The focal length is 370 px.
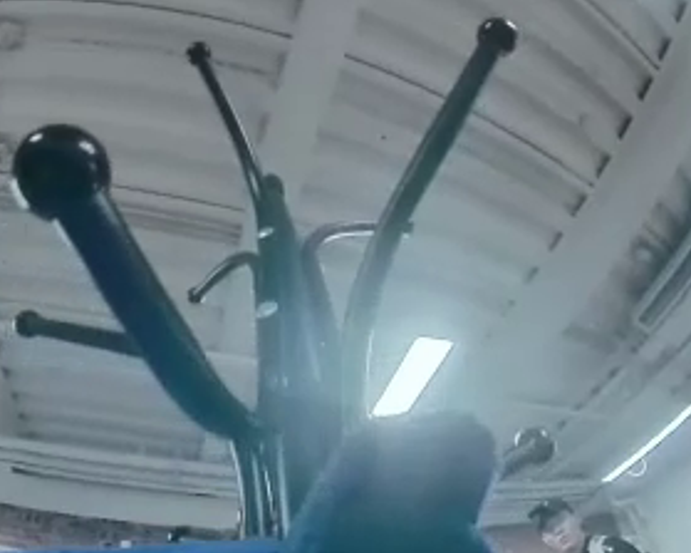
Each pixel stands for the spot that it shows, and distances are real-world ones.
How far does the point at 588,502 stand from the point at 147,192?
17.653ft

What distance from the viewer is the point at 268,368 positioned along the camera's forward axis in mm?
164

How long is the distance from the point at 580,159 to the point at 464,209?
2.380 ft

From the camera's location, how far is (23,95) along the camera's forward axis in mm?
1240

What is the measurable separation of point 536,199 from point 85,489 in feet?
11.643

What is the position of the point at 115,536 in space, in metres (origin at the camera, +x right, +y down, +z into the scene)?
(-1.597, 1.751, 1.871)

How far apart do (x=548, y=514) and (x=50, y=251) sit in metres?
2.694

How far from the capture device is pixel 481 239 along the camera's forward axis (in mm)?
2111

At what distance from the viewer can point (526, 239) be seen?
2.162 metres

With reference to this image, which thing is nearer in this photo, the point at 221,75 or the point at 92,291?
the point at 221,75

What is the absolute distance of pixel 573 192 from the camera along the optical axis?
6.720ft

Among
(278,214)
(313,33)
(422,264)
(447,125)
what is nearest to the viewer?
(447,125)

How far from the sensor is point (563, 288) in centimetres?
214.1

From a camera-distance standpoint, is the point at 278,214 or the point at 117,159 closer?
the point at 278,214

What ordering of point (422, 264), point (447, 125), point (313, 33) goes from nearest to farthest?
point (447, 125) < point (313, 33) < point (422, 264)

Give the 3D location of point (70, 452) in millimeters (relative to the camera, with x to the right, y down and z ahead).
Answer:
(-1786, 1067, 1843)

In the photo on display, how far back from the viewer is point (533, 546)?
10.338ft

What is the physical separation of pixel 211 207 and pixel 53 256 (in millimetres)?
889

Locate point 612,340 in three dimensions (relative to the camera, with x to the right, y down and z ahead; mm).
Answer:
(2260, 428, 2853)

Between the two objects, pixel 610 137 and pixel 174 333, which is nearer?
pixel 174 333

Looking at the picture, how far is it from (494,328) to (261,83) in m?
2.021

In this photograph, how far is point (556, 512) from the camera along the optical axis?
133.6 cm

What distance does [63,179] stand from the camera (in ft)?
0.225
